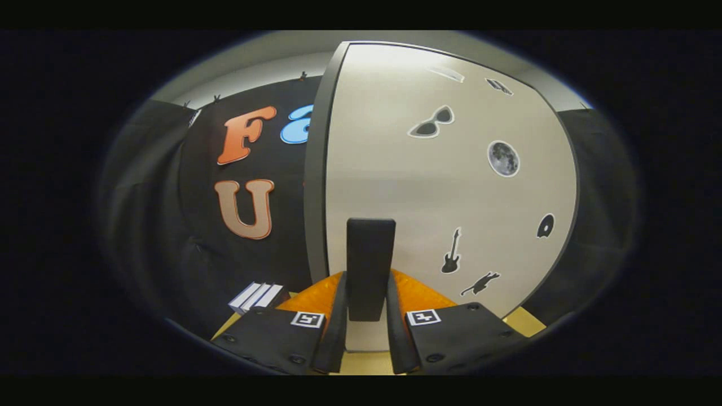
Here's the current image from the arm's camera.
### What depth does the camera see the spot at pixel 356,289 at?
roughly 0.126 m

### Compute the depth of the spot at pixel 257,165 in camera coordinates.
roughly 0.610 m

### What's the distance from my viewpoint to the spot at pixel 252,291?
roughly 0.411 m

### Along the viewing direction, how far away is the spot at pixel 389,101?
roughly 0.143 m

